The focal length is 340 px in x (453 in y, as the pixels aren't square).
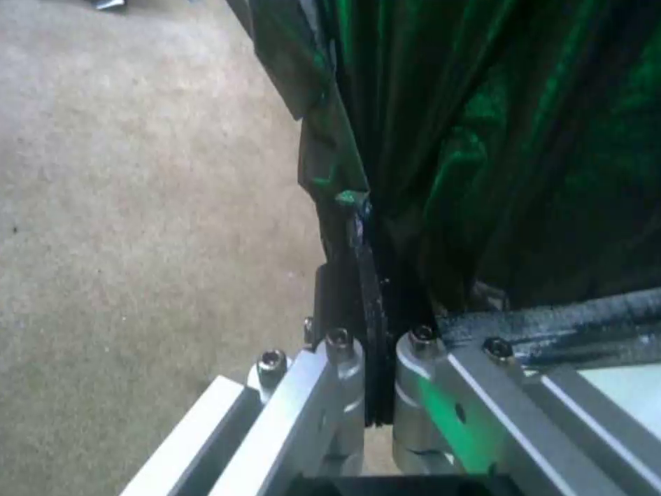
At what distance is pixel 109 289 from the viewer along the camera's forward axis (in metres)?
0.394

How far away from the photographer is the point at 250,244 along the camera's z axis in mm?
519

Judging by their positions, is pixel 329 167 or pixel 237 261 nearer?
pixel 329 167

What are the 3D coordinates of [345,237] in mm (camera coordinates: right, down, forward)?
(6, -3, 134)

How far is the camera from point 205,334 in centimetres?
41.3

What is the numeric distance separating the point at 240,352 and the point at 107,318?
15.0 centimetres

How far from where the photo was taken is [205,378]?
38.6 cm

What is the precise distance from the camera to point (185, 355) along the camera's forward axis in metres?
0.390

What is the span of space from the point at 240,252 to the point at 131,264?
14.1 cm

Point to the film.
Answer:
(414, 136)

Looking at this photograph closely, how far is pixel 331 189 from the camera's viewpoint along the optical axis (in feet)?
0.424

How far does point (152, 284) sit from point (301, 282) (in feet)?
0.664

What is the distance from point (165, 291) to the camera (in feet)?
1.382

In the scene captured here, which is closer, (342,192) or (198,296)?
(342,192)

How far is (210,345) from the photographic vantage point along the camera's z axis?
408mm

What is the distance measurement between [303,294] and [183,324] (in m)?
0.171

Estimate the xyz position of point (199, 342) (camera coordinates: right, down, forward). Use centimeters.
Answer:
(-15.7, 8.5, 40.5)

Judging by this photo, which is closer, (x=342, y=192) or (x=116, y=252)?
(x=342, y=192)
